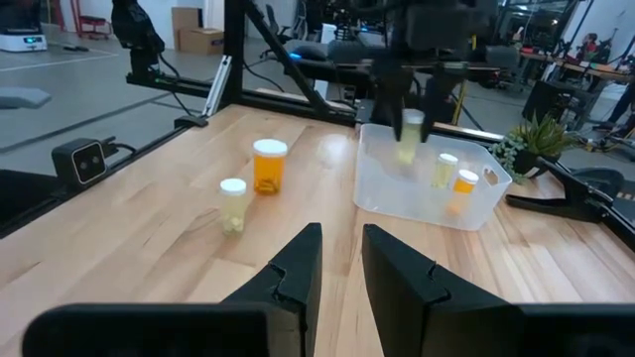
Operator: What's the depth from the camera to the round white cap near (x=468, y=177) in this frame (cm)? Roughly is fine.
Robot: 43cm
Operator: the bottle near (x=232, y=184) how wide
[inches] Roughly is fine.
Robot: 1in
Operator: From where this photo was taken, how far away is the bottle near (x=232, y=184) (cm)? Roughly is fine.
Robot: 33cm
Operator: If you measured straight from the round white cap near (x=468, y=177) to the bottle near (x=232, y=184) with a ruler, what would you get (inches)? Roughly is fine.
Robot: 12in
